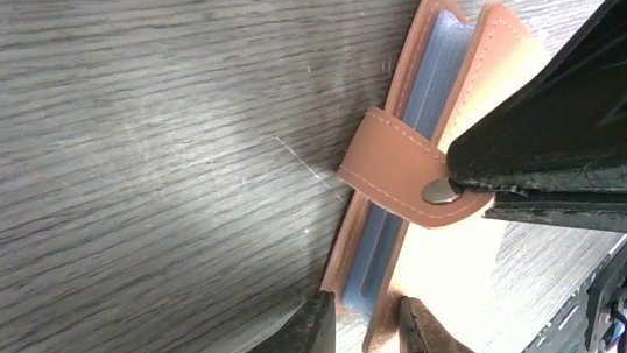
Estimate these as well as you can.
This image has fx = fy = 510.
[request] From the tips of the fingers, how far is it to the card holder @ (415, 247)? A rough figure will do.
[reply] about 2 cm
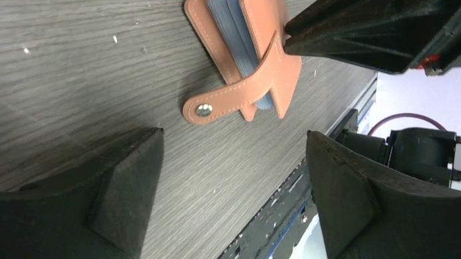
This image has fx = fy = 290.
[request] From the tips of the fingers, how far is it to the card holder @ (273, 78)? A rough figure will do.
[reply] about 5 cm
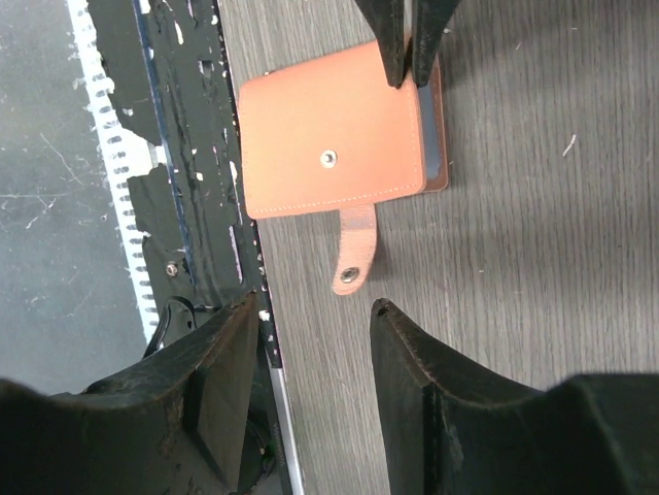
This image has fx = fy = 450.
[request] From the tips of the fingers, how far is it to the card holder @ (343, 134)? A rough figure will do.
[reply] about 9 cm
